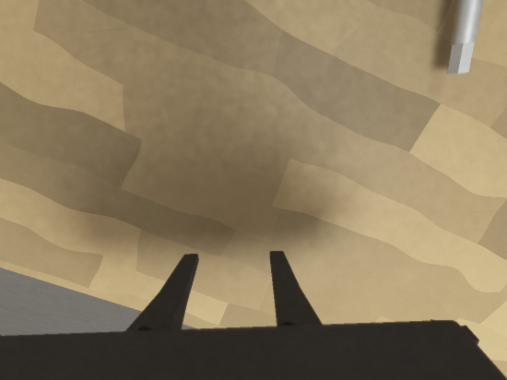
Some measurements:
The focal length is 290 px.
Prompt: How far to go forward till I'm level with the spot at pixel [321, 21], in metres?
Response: 0.020 metres

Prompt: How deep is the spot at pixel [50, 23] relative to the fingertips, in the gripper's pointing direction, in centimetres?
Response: 2.0 centimetres

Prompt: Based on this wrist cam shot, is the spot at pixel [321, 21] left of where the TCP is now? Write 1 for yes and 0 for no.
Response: 0

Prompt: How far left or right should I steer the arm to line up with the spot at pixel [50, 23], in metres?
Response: 0.068 metres left

